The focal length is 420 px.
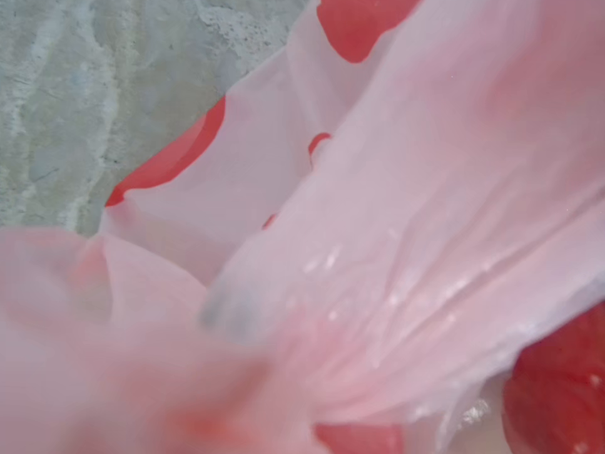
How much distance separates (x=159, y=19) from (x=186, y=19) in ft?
0.033

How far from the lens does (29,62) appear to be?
17.5cm

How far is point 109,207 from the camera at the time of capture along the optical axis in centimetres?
16.9

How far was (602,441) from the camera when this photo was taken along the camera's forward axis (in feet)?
0.267

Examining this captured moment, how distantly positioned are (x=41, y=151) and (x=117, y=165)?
1.05 inches

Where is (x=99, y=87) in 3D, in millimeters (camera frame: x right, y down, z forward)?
(-73, -49, 172)

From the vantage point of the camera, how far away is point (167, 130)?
0.170 meters

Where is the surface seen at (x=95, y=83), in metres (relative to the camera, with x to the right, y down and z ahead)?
(-0.075, -0.050, 0.172)

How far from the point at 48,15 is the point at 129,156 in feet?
0.187

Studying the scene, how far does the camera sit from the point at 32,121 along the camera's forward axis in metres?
0.174

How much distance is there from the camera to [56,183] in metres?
0.172

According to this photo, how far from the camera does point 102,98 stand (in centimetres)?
17.2

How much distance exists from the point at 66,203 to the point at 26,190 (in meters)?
0.014

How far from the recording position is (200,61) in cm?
17.0

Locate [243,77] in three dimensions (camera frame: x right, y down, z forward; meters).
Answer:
(-0.021, -0.054, 0.168)

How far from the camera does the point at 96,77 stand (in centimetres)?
17.2
